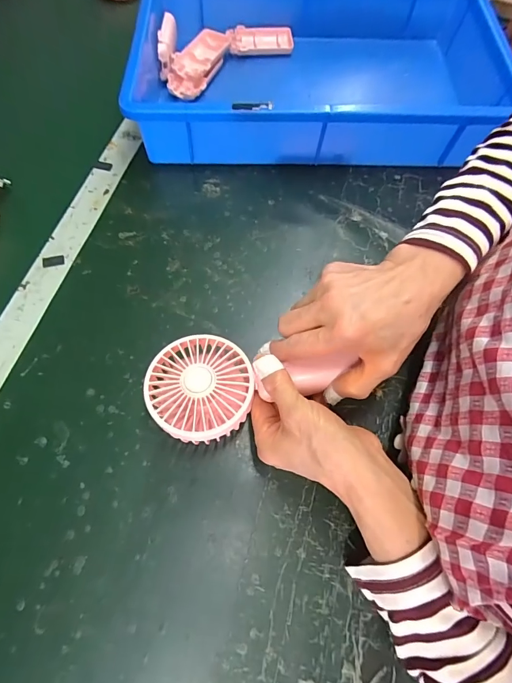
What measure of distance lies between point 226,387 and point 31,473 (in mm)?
182

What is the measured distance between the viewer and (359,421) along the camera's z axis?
0.34 m

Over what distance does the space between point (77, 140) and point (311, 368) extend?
3.289 ft

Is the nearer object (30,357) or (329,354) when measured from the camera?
(329,354)

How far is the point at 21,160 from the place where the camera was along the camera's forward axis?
94.5 centimetres

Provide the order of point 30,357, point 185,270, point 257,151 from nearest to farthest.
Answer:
point 30,357 < point 185,270 < point 257,151

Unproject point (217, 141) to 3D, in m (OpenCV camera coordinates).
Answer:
(-0.046, -0.226, 0.422)

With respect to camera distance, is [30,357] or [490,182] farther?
[30,357]

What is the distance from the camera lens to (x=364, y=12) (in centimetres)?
55.6

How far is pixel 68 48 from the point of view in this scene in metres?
0.78

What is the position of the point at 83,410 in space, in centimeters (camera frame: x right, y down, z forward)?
(-15.8, 6.4, 32.3)

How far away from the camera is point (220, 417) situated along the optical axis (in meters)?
0.28

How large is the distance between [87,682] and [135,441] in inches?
6.53

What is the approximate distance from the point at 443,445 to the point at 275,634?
0.601 feet

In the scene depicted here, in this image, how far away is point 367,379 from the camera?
27.7 centimetres

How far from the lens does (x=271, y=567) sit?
0.928ft

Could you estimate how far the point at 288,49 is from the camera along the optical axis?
1.801ft

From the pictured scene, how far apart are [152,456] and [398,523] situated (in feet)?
0.64

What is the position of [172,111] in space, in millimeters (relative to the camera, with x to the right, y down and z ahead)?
(-88, -237, 381)

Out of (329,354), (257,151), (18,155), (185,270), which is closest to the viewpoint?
(329,354)

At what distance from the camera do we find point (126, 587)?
0.27m

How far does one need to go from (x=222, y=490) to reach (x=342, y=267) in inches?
8.07

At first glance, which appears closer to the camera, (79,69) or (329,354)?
(329,354)
